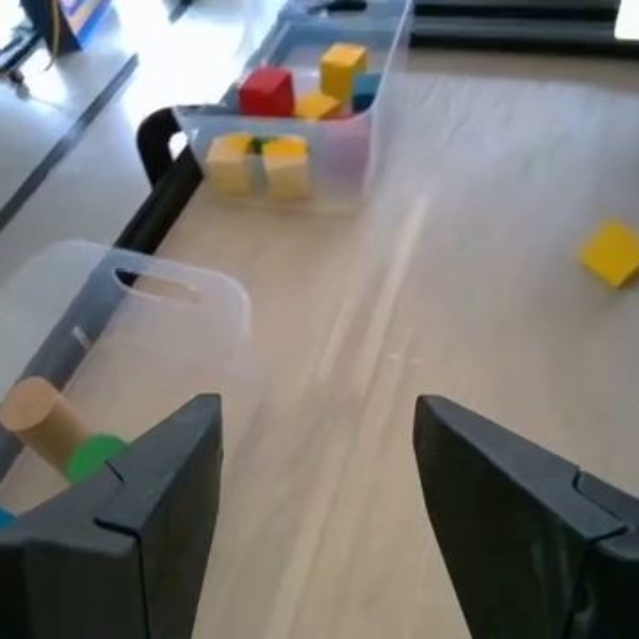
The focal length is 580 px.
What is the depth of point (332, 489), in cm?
29.8
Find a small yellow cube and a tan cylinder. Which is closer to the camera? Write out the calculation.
Small yellow cube: at (622, 256), depth: about 33.2 cm
Tan cylinder: at (38, 416), depth: about 27.9 cm
Depths: 27.9 < 33.2
Closer to the camera: tan cylinder
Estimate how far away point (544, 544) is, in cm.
6.4
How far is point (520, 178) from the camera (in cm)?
40.1
